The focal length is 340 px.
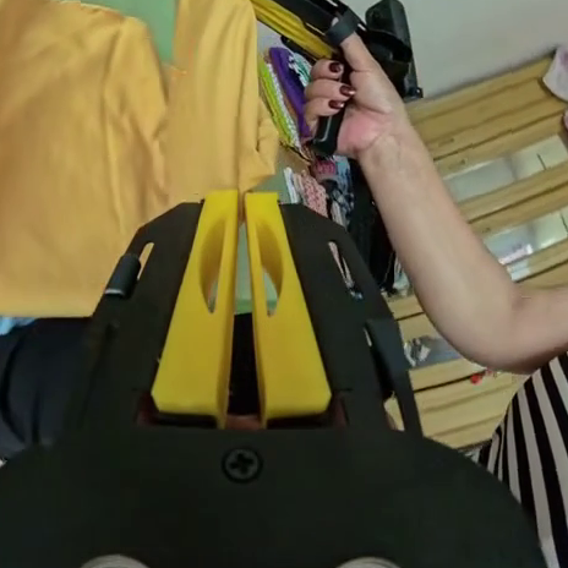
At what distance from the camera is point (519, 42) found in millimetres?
1037

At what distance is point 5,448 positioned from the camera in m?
0.224

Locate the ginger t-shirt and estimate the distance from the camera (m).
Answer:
(55, 145), 0.193 m

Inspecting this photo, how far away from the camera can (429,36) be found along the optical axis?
0.963 meters

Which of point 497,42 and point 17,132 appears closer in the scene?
point 17,132

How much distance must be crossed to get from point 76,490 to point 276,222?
88mm

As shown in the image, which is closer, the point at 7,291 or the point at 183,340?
the point at 183,340

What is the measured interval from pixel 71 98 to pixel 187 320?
0.238 meters

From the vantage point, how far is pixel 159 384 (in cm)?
6.8

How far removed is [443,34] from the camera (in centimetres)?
96.7

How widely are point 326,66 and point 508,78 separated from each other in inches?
61.39

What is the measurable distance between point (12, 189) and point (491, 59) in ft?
5.591

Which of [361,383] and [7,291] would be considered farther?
[7,291]

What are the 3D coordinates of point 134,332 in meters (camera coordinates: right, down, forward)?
(-0.033, 0.012, 0.074)

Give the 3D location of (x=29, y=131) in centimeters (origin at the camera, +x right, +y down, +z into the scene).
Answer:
(-17.0, -9.4, 17.3)

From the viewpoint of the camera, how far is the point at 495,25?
0.934 m

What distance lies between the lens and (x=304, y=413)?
0.069m

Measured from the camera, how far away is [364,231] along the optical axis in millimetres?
1040
